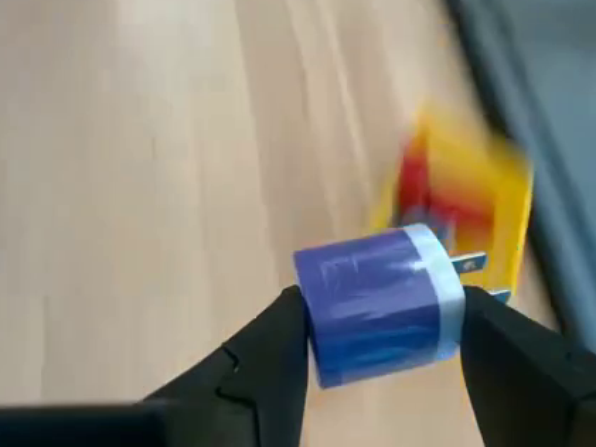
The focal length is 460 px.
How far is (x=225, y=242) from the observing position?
327 mm

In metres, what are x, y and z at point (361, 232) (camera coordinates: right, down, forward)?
(0.052, 0.007, 0.365)

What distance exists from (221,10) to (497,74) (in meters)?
0.296

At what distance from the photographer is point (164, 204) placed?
1.066 feet

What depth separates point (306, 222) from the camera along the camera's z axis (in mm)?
354

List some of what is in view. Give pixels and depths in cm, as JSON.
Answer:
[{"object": "blue-lavender block", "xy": [375, 311], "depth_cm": 9.3}]

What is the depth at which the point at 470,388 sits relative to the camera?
0.091m

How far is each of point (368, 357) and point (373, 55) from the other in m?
0.409

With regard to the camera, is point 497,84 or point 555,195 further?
point 497,84

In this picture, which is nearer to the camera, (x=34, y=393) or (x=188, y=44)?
(x=34, y=393)

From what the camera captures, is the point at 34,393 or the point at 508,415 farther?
the point at 34,393

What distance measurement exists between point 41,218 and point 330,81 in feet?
0.840

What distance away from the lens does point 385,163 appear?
40.3cm

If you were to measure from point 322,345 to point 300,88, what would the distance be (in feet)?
1.120

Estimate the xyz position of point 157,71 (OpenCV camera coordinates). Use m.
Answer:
(-0.106, -0.116, 0.365)

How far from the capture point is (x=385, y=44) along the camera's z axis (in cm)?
46.5

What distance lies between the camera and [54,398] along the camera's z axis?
0.857 ft

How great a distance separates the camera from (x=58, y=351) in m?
0.271
